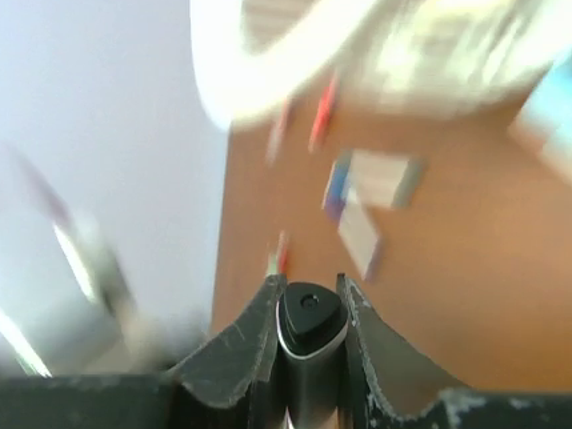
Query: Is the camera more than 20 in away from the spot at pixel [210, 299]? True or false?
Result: true
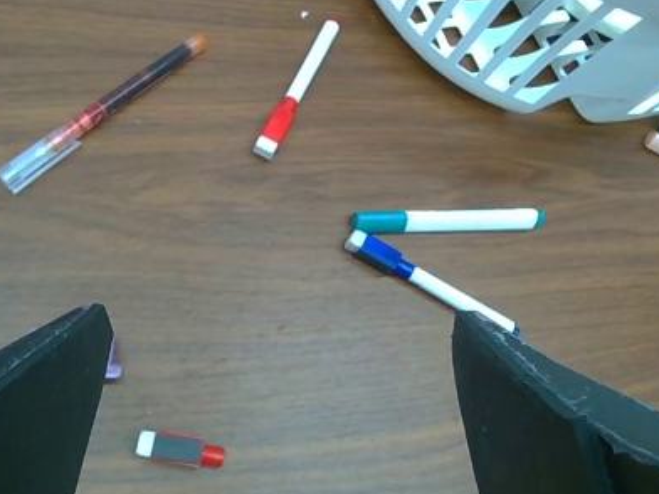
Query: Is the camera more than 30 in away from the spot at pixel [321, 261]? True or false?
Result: false
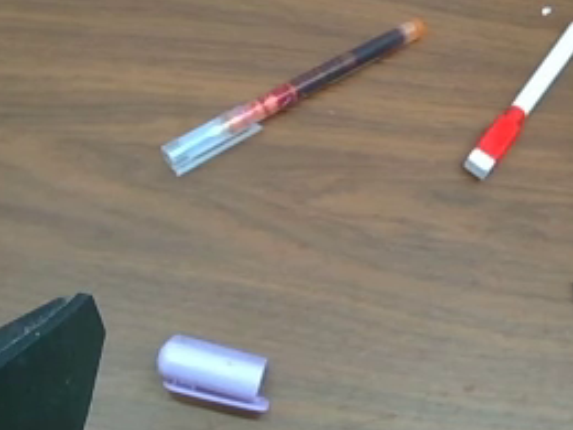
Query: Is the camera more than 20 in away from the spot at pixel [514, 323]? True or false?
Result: false
